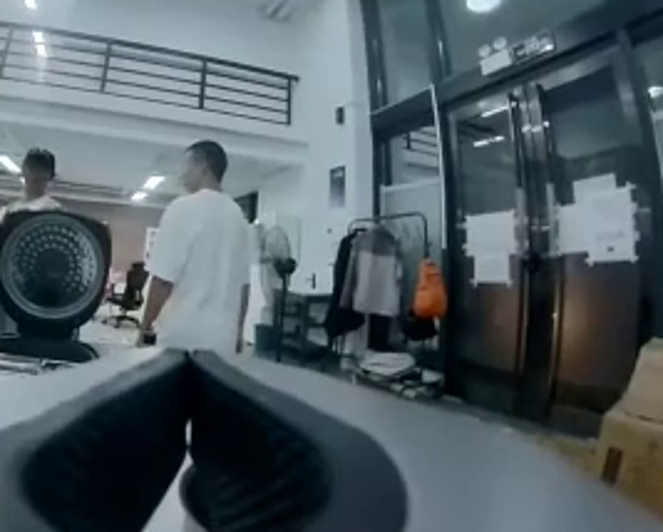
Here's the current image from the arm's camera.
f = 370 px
- nearer of the spot at pixel (378, 98) and the spot at pixel (140, 125): spot at pixel (140, 125)
- camera depth of the spot at pixel (269, 95) (metres): 4.68
- the spot at pixel (232, 36) distance from viewpoint (metres): 4.35
- the spot at pixel (224, 125) vs the spot at pixel (120, 103) nearer camera: spot at pixel (120, 103)
